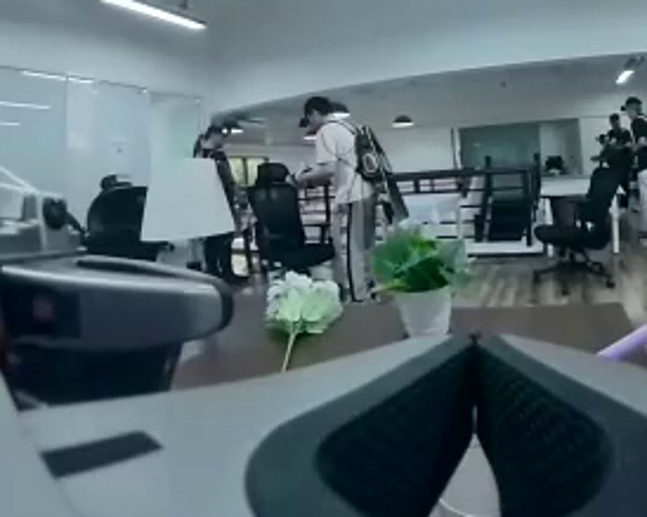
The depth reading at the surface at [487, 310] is 0.70 m.
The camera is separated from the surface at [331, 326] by 0.79 m.
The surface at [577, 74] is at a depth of 3.32 m.
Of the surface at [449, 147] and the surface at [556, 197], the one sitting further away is the surface at [449, 147].
